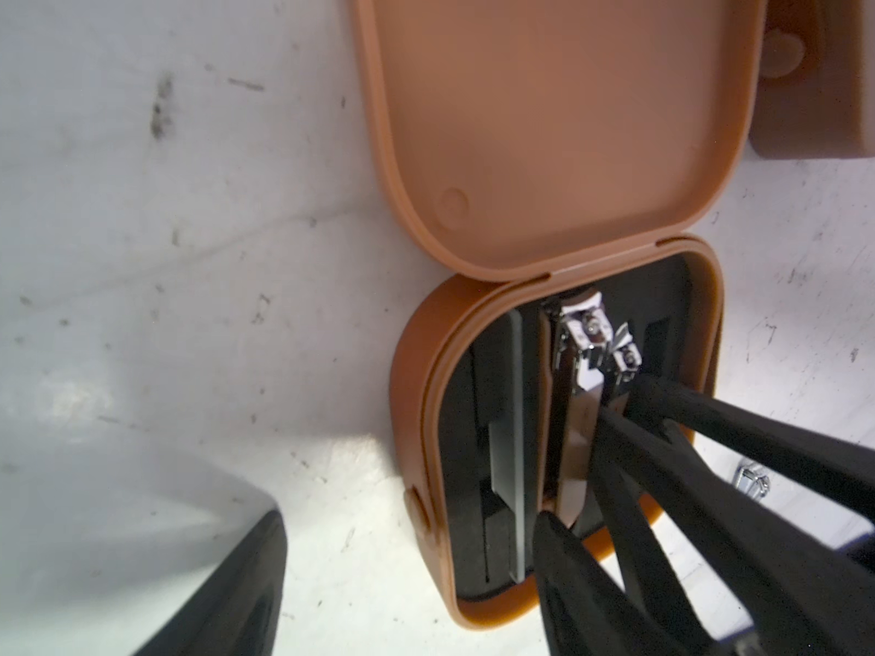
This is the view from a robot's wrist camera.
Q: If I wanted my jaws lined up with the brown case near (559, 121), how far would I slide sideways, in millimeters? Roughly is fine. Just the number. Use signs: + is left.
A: -33
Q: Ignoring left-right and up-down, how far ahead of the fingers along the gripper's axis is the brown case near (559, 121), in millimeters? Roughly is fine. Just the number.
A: 32
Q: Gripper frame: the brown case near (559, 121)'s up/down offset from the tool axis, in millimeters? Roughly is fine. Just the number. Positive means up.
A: +89
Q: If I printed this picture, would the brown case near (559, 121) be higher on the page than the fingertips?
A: yes
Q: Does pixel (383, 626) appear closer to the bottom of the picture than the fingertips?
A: yes
